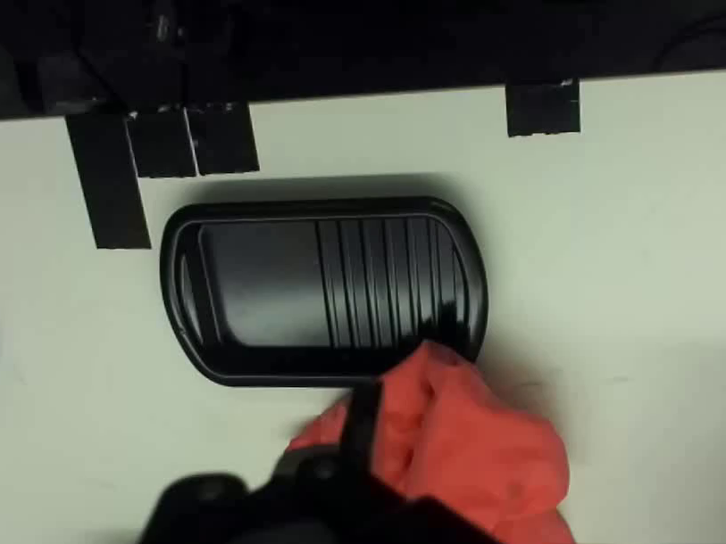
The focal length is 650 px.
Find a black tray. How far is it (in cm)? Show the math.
Pixel: (314, 284)
Edges: (163, 298), (485, 288)
Size in the image = √((485 - 163)² + (298 - 288)²) = 322 px
Real size ≈ 25.7 cm
Distance = focal length · real size / size in the image = 650 · 25.7 / 322 = 51.9 cm
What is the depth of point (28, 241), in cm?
55.6
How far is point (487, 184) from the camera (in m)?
0.480
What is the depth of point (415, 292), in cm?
51.5
